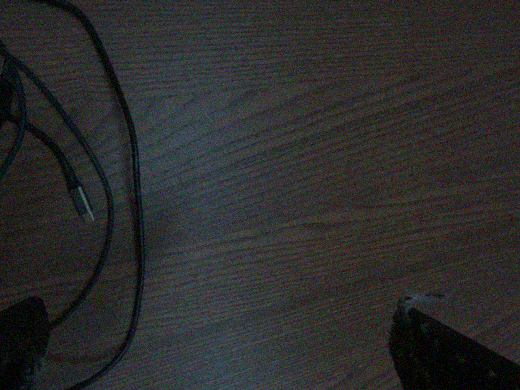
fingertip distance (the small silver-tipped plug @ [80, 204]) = 19.8cm
